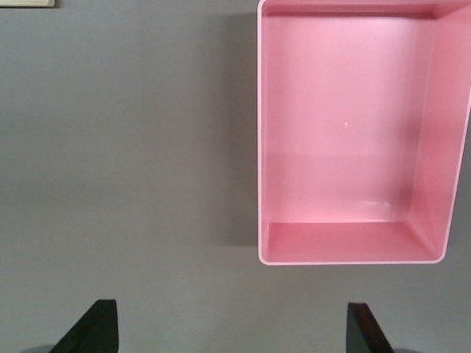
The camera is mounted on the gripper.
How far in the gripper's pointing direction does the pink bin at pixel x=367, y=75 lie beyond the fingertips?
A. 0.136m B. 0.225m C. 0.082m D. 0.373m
D
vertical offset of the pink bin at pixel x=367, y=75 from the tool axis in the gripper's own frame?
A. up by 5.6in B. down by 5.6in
A
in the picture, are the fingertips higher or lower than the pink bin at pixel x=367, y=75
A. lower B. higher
A
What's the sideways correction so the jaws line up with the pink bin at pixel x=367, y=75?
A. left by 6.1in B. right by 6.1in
B
